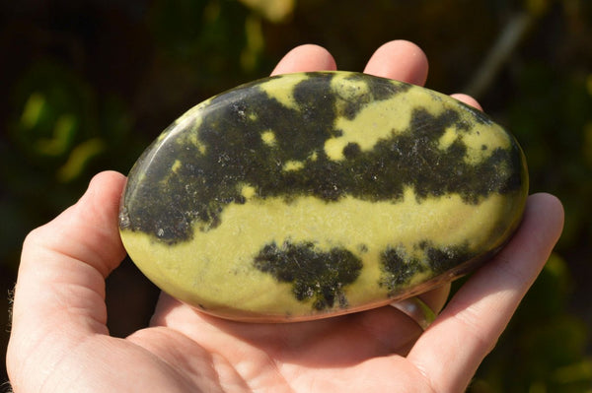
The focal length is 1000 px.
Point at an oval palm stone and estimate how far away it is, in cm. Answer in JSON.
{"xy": [321, 196], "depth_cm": 27.7}
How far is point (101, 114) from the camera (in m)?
0.41
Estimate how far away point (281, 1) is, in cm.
39.5
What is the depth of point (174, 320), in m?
0.29
